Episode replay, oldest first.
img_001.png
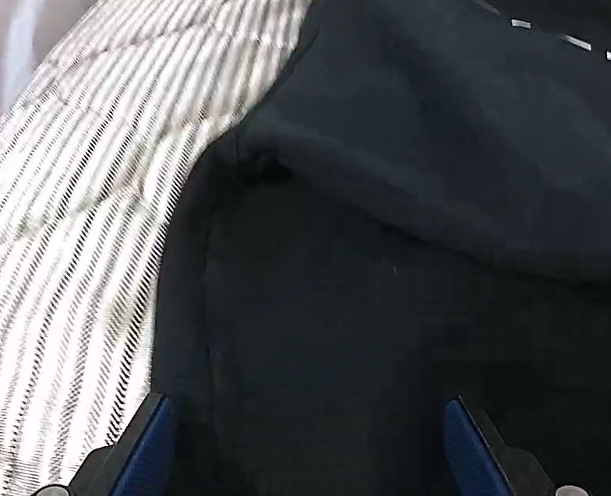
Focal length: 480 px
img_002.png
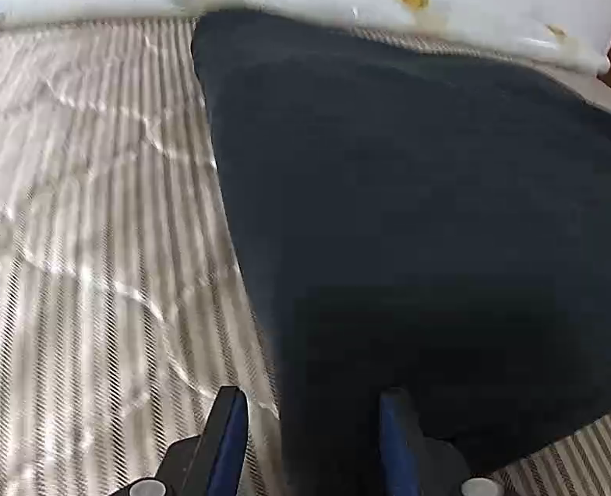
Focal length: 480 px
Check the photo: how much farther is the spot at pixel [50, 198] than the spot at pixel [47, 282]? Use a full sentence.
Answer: The additional distance from the camera to the spot at pixel [50, 198], beyond the spot at pixel [47, 282], is 1.5 inches.
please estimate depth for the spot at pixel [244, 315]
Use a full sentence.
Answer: From the viewpoint of this photo, the spot at pixel [244, 315] is 8.0 inches away.
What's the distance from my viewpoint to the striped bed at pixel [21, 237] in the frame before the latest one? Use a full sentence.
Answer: The striped bed at pixel [21, 237] in the frame before the latest one has a depth from the camera of 6.4 inches.
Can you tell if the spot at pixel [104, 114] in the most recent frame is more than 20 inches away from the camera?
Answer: no
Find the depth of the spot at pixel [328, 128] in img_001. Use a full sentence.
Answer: The z-distance from the camera to the spot at pixel [328, 128] in img_001 is 6.6 inches.
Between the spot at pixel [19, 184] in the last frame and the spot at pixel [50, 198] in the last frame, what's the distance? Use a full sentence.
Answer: As the crow flies, the spot at pixel [19, 184] in the last frame to the spot at pixel [50, 198] in the last frame is 1.0 inches.
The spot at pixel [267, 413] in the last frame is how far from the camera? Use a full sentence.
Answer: The camera sees the spot at pixel [267, 413] in the last frame at a depth of 6.8 inches.
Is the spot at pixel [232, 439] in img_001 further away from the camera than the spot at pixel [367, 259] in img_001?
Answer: no
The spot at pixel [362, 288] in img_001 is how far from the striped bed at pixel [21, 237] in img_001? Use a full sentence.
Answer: Measured in 3D, the distance from the striped bed at pixel [21, 237] in img_001 to the spot at pixel [362, 288] in img_001 is 5.1 inches.
